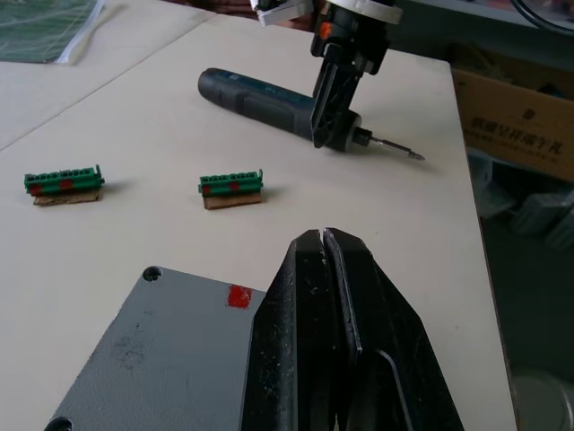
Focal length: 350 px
As seen in the photo, which lies farther from the camera: the spot at [221, 236] or the spot at [352, 327]? The spot at [221, 236]
Q: distance between the spot at [470, 198] and the spot at [41, 184], in cm? Around 34.2 centimetres
Distance of the spot at [41, 184] from camera < 10 centimetres? Yes or no? No
